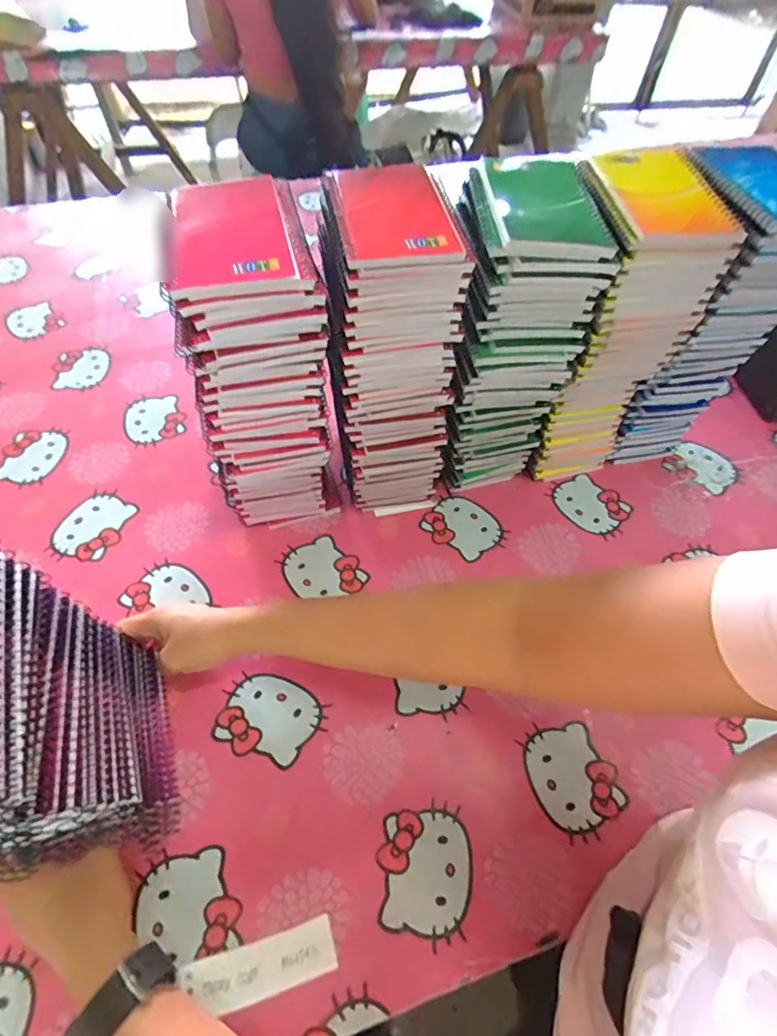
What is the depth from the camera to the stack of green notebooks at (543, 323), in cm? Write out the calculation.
Edges: (530, 158), (515, 476)
True span across the line of sight: about 32.3 cm
Span in pixels = sqrt((530 - 515)^2 + (476 - 158)^2) = 318 px
Focal length: about 490 px
Depth = focal length * true span / span in pixels = 490 * 32.3 / 318 = 49.8 cm
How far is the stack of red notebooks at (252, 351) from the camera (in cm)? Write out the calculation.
Edges: (229, 182), (278, 521)
True span across the line of sight: about 31.4 cm
Span in pixels = sqrt((278 - 229)^2 + (521 - 182)^2) = 343 px
Depth = focal length * true span / span in pixels = 490 * 31.4 / 343 = 44.9 cm
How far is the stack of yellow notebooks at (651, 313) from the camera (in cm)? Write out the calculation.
Edges: (649, 147), (595, 469)
True span across the line of sight: about 33.9 cm
Span in pixels = sqrt((649 - 595)^2 + (469 - 147)^2) = 326 px
Depth = focal length * true span / span in pixels = 490 * 33.9 / 326 = 51.0 cm
